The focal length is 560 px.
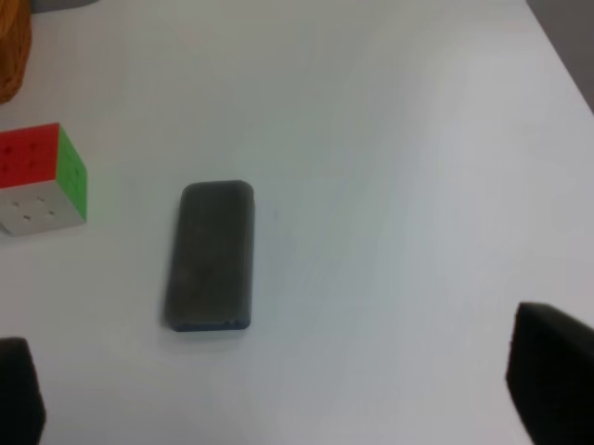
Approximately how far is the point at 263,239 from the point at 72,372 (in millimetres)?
133

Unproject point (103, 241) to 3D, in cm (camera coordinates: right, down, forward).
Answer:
(-12.6, 1.5, 37.2)

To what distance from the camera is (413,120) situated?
1.365ft

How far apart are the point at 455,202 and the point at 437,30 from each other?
183 millimetres

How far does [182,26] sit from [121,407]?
1.123ft

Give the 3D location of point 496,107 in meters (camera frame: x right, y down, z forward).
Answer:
(0.147, -0.082, 0.417)

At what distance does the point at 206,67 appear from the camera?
47.3 cm

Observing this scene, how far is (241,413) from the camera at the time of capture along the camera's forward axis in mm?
295

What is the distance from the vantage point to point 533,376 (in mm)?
105

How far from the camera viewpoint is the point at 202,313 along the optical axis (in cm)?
32.0

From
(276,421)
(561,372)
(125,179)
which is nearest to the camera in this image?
(561,372)

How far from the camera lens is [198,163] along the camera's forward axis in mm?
409

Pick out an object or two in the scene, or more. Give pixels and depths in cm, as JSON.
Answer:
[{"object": "eraser", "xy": [211, 255], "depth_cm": 34.4}]

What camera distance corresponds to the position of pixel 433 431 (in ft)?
0.920

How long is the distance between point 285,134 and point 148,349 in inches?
7.24

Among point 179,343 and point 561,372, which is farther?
point 179,343

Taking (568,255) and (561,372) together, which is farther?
(568,255)

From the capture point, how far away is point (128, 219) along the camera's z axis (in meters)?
0.382
